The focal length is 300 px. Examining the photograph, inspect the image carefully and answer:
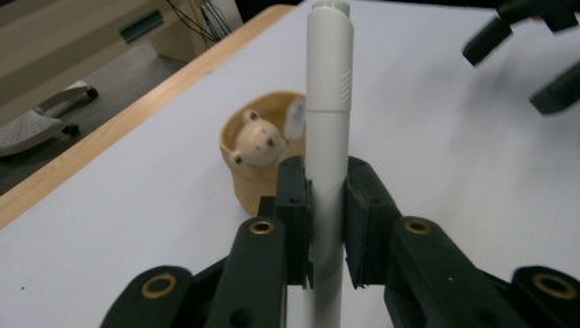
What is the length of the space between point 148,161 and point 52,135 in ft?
4.925

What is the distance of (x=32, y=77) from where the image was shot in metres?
1.068

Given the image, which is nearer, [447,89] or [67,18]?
[447,89]

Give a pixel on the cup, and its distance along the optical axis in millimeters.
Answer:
(264, 160), 177 millimeters

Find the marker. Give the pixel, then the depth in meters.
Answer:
(326,157), 0.088 meters

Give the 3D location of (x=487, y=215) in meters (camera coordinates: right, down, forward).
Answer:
(0.148, 0.039, 0.220)

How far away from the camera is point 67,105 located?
1715 millimetres

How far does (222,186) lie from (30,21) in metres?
1.216

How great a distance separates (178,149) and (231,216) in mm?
123

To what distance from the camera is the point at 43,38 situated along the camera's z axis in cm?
105.7

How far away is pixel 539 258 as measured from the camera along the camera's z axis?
0.194m

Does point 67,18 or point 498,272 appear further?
point 67,18

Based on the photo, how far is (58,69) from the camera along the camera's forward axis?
1123 mm

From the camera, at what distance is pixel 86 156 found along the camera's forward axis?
0.391 metres

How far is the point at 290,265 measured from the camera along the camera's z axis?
0.079 meters

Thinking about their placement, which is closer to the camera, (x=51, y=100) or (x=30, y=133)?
(x=30, y=133)

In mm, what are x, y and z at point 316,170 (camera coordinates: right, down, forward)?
(8, 2, 90)

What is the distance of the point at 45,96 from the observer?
3.681ft

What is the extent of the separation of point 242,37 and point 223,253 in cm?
43.5
